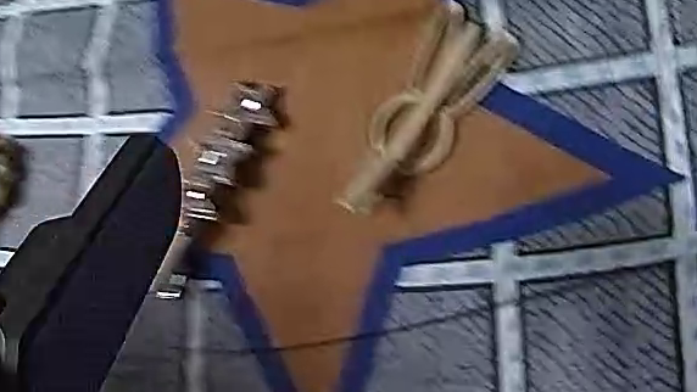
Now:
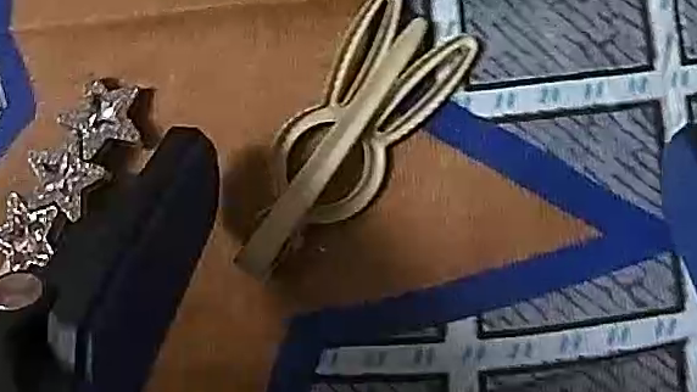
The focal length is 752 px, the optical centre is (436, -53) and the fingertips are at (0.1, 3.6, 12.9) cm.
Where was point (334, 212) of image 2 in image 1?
[415, 166]
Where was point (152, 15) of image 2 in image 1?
[281, 33]
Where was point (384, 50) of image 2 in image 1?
[449, 48]
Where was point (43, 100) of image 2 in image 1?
[202, 100]
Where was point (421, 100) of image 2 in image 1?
[477, 83]
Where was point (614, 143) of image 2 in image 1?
[621, 108]
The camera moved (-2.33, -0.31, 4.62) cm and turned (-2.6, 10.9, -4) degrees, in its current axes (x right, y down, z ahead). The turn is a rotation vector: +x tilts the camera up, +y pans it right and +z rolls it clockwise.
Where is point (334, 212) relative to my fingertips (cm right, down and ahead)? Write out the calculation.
In image 1: (415, 166)
Lens distortion: noticeable, but triangulation still works here
Without the rotation = (415, 166) rotated by (2.6, -10.9, 4) degrees = (256, 127)
Disparity in y = 127 - 212 = -85 px
Pixels from centre = 127 - (-53) = 180 px
Depth = (focal length * move down - pixels from centre * move ahead) / disparity = (752 * (-0.31) - 180 * 4.62) / (-85) = (-233.12 - 831.6) / (-85) = -1064.72 / (-85) = 12.5 cm
Right of the camera ~ -1.8 cm
Down from the camera ~ 4.6 cm
Offset = (right, down, depth) - fingertips = (-1.8, 4.6, 12.5) - (0.1, 3.6, 12.9) = (-1.9, 1.0, -0.4) cm
Between the fingers? yes
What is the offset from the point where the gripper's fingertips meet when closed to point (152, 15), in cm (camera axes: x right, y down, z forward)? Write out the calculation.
In image 1: (281, 33)
Lens distortion: too large to triangulate
Depth by eye ~ 13.8 cm
Right of the camera ~ -5.5 cm
Down from the camera ~ 1.3 cm
Offset = (right, down, depth) - fingertips = (-5.5, 1.3, 13.8) - (0.1, 3.6, 12.9) = (-5.6, -2.3, 0.9) cm
Between the fingers? no
